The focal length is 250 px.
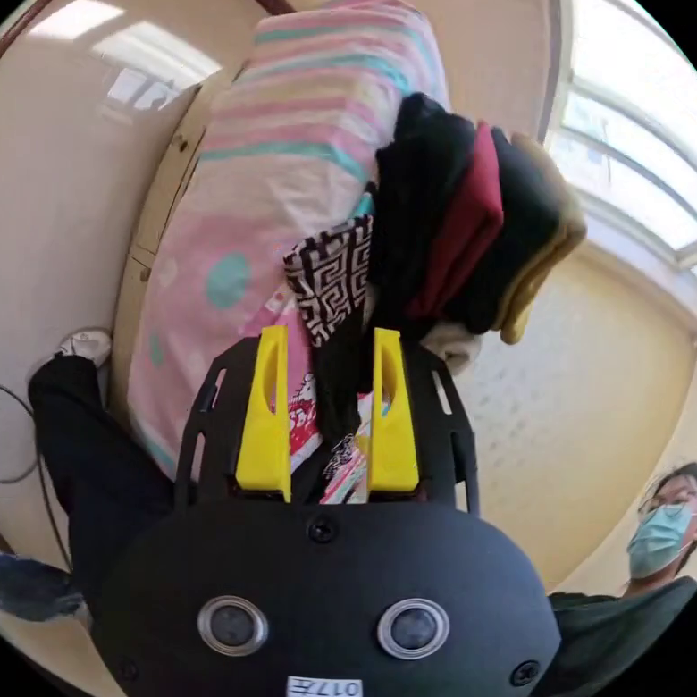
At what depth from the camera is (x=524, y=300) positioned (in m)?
0.45

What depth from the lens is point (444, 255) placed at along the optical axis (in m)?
0.43

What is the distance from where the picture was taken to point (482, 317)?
48.9cm

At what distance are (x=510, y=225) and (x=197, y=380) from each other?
66.7cm

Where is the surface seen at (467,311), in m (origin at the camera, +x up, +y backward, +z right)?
(0.074, -0.488, 0.248)

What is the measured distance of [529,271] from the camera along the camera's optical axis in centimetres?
40.4

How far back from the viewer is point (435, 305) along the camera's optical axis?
0.50m

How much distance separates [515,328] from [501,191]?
0.30 metres

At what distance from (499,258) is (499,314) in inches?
4.97

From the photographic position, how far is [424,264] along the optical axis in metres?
0.46

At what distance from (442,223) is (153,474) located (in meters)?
1.01

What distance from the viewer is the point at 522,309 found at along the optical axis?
47.2cm

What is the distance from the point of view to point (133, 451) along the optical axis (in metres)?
0.59

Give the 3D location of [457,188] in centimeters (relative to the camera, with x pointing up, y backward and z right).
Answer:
(27.4, -36.0, 19.4)

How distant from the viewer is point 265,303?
377 mm

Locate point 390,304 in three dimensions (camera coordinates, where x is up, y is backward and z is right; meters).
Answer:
(0.091, -0.512, 0.089)
